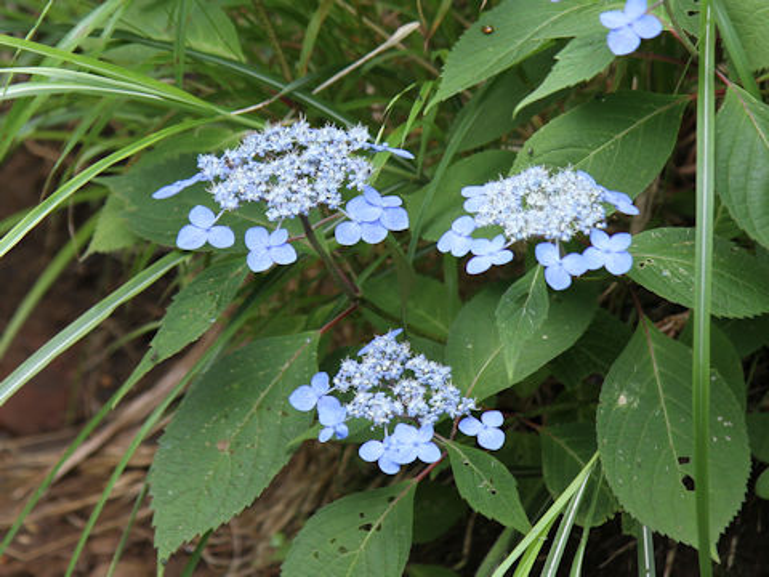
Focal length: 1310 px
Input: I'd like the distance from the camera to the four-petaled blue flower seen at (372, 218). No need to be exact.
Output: 479 millimetres
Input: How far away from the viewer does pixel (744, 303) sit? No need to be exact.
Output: 493 millimetres
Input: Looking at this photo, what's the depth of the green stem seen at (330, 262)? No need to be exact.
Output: 523 millimetres
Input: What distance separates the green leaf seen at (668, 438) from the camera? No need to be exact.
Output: 501 millimetres
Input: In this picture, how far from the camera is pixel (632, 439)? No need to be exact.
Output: 502 millimetres
